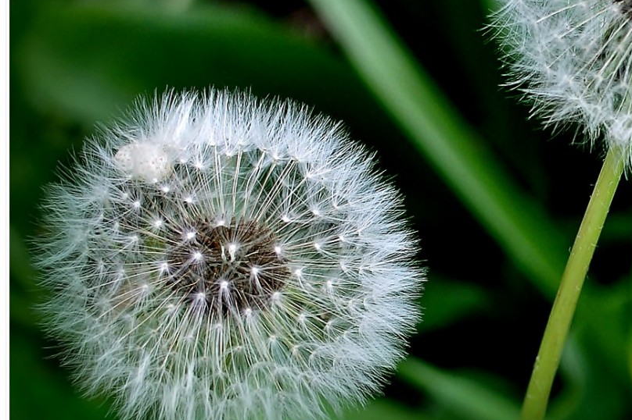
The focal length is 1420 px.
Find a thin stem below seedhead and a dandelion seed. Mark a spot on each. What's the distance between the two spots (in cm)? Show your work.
Thin stem below seedhead: at (561, 320), depth ≈ 16.9 cm
Dandelion seed: at (228, 268), depth ≈ 16.8 cm
Difference in the image plane ≈ 4.0 cm
Depth difference = 16.9 - 16.8 = 0.1 cm
Total distance = √(difference in the image plane² + depth difference²) = √(4.0² + 0.1²) = 4.0 cm
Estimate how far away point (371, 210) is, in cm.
17.7
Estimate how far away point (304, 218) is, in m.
0.175
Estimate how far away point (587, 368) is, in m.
0.237
